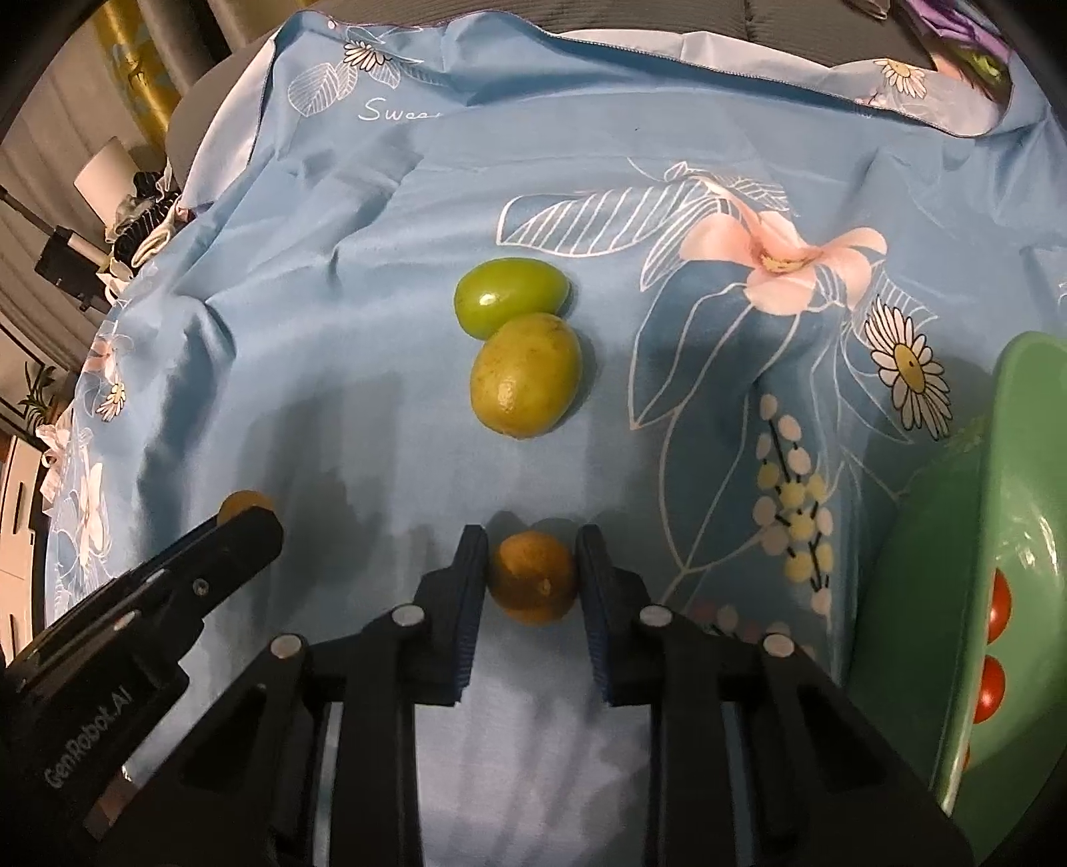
Q1. Do you know how wide the lemon located at (527, 368) is? No need to be exact.
A1. 3 cm wide.

Q2. how far away is the lemon located at (527, 368) from the camera in this shot
No need to be exact.
A2. About 12 cm.

